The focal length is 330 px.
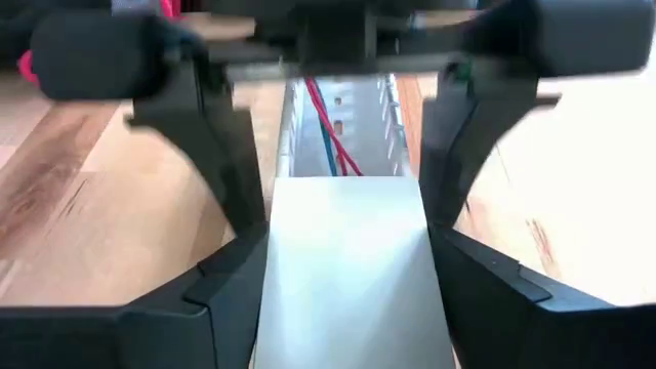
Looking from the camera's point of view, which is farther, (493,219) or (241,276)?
(493,219)

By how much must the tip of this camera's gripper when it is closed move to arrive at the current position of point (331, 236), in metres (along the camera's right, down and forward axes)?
(-0.009, -0.004, -0.011)

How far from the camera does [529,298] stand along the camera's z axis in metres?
0.061

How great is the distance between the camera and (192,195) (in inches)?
6.11

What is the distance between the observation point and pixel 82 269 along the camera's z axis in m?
0.137

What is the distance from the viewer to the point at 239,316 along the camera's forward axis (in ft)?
0.235

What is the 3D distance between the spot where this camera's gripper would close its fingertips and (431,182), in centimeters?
4.4

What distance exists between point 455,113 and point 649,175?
0.381 ft

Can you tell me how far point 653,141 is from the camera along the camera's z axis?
0.166m

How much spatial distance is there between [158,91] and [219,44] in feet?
0.095

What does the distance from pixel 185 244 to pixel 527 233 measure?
0.146 meters

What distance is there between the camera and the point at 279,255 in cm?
9.5

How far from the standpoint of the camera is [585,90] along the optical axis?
187mm

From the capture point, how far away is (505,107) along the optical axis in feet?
0.348

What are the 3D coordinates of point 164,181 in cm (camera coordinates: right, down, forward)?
(-7.7, -0.2, 16.0)

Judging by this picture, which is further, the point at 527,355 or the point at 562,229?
the point at 562,229

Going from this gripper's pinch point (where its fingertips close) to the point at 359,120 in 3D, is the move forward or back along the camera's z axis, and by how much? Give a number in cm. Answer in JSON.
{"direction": "forward", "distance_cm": 5.7}

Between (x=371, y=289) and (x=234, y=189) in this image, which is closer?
(x=371, y=289)

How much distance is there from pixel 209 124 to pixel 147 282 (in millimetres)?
72

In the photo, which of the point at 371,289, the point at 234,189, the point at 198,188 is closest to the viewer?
the point at 371,289

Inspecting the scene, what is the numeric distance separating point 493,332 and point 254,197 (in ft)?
0.312

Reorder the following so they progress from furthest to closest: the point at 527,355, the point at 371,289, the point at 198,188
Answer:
the point at 198,188 > the point at 371,289 > the point at 527,355

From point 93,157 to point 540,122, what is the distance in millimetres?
233

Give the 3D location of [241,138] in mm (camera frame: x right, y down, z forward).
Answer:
(-33, -18, 130)

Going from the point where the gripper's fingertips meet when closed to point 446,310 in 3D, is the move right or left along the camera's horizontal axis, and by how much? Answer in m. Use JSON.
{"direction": "right", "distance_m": 0.023}

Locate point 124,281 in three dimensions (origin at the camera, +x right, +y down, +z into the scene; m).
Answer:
(-0.081, 0.039, 0.133)

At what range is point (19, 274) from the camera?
0.136 m
